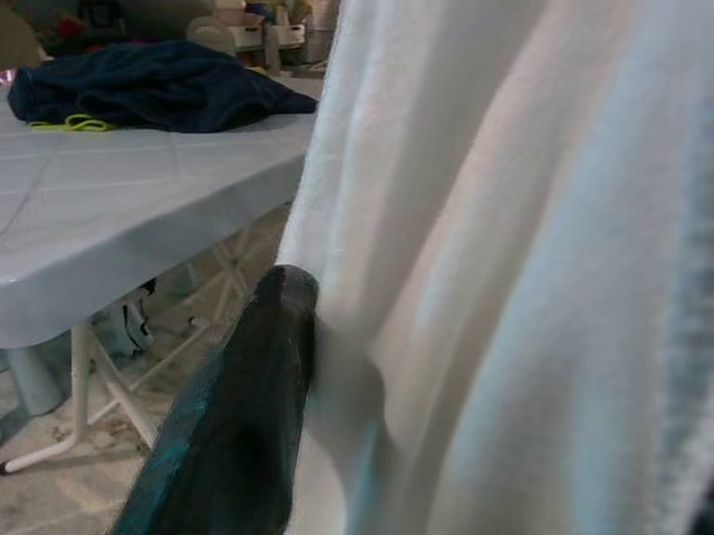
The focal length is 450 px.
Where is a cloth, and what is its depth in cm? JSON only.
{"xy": [180, 86], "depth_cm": 55.6}
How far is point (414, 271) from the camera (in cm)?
8.3
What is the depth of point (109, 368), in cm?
75.4
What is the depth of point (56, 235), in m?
0.296
